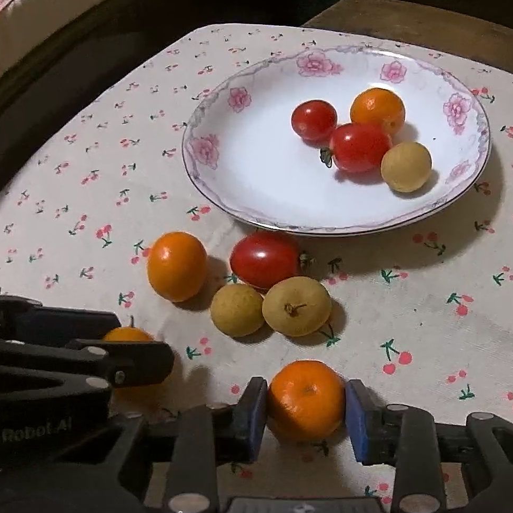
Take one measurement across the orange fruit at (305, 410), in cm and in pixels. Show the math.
True size ~ 3.0 cm
Edge pixels: (305, 360), (305, 441)
Size in the image = 441 - 360 = 81 px
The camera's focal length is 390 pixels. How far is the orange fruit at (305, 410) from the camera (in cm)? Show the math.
Distance from the camera = focal length * true size / size in the image = 390 * 3.0 / 81 = 14.4 cm
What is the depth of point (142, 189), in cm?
25.1
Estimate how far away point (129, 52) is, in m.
0.372
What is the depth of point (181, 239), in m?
0.190
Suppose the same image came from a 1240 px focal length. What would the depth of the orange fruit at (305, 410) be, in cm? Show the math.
Distance from the camera = focal length * true size / size in the image = 1240 * 3.0 / 81 = 45.9 cm
